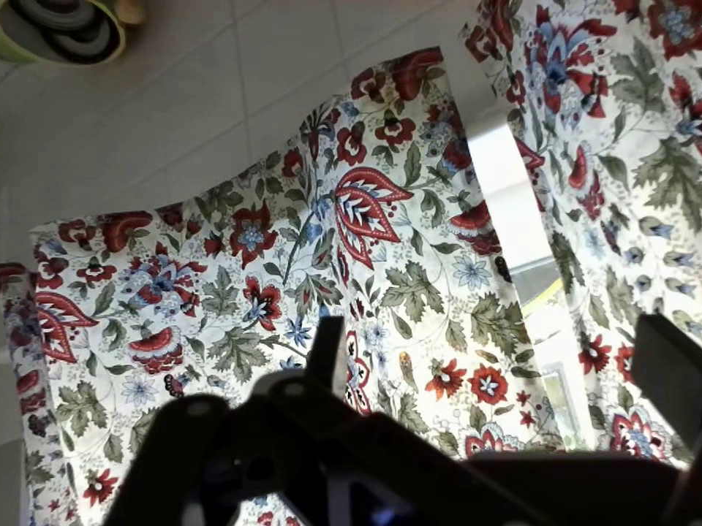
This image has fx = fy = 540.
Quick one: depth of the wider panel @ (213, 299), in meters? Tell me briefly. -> Estimated at 0.386 meters.
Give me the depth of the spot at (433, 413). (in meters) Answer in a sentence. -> I'd say 0.273 meters.
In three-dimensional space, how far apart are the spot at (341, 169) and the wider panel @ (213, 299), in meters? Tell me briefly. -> 0.140 meters or so.
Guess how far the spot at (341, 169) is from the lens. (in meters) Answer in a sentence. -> The spot at (341, 169) sits about 0.316 meters away.
